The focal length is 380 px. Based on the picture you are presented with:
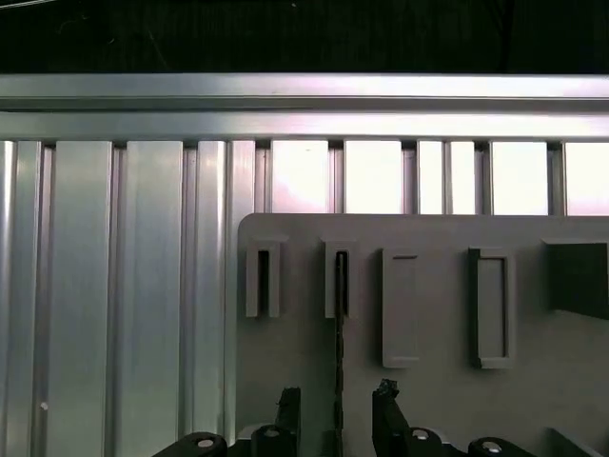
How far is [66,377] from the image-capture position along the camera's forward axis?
0.656ft

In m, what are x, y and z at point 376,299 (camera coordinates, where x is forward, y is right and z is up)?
(0.193, 0.038, -0.034)

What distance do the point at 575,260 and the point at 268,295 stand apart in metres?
0.144

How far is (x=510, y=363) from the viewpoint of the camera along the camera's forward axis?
0.596 ft

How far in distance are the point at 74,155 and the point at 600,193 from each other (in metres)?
0.289

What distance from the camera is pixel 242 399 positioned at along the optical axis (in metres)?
0.194

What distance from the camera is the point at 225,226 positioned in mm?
204

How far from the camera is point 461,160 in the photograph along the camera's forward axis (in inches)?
8.06

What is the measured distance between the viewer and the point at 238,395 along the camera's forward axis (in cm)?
19.4

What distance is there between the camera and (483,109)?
0.672 feet

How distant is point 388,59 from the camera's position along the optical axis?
1.009m

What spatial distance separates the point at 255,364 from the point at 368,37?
103.1cm

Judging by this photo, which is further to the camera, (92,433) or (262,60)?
(262,60)

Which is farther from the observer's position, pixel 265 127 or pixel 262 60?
pixel 262 60

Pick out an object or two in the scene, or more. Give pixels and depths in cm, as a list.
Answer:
- grey holder tray [285, 352]: 19.4 cm
- slatted metal table [95, 285]: 20.2 cm

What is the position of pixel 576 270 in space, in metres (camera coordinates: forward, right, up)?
(0.174, 0.127, -0.017)
